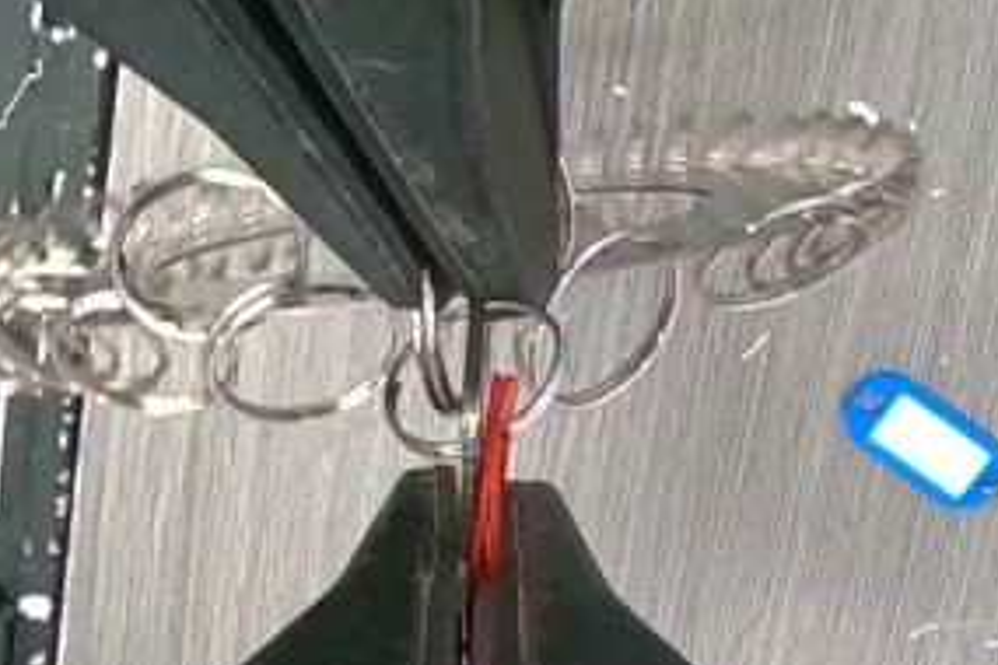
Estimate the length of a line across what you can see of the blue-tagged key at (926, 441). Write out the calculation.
Actual size ≈ 4.8 cm
Opposite edges: (851, 388), (994, 489)
Size in the image = sqrt((994 - 851)^2 + (489 - 388)^2) = 175 px
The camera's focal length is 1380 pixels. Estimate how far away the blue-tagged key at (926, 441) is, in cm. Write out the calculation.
Distance from the camera = focal length * actual size / size in the image = 1380 * 4.8 / 175 = 37.9 cm
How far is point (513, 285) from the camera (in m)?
0.132
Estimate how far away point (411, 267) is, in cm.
13.2
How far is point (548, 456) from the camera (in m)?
0.376
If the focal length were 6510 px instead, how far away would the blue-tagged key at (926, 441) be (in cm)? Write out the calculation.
Distance from the camera = focal length * actual size / size in the image = 6510 * 4.8 / 175 = 178.6 cm
